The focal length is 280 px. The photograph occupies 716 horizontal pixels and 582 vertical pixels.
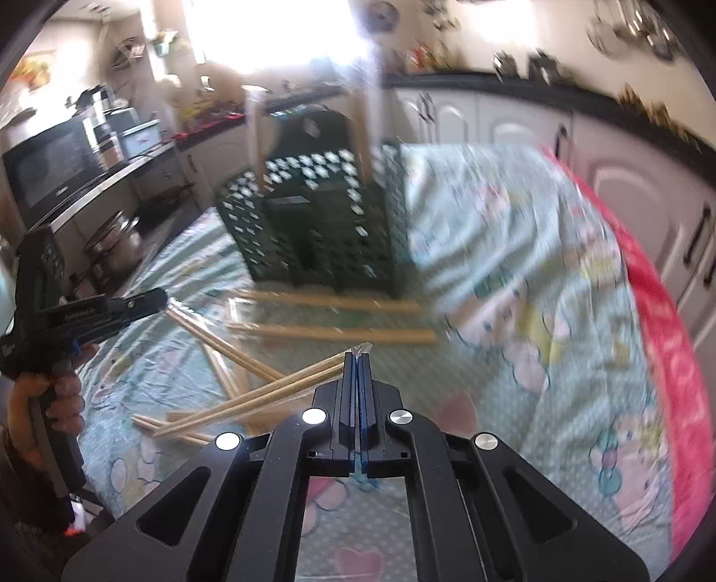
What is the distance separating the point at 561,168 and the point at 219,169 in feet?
5.20

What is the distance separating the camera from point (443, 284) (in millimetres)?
241

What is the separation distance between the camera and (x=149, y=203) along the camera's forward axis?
119.3 cm

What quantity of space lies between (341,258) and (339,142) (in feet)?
0.36

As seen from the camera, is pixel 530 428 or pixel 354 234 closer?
pixel 530 428

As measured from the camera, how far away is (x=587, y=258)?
22.0 cm

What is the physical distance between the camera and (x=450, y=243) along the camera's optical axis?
0.28m

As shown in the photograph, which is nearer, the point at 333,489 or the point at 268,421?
the point at 333,489

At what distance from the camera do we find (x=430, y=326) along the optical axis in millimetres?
212

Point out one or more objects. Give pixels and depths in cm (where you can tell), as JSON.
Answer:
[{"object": "black oven", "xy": [49, 175]}, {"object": "dark green slotted utensil basket", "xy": [313, 223], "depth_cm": 21.8}]

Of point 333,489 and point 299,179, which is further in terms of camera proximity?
point 299,179

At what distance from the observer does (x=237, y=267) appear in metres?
0.33

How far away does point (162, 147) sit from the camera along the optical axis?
1008mm

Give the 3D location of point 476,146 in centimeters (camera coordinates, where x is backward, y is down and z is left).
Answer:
(-51.5, -33.5, -27.5)

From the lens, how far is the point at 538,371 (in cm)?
16.1

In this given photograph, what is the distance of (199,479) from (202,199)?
1.73 metres

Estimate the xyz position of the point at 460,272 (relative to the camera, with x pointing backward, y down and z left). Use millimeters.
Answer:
(-247, -21, -100)

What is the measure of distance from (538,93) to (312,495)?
31.48 inches
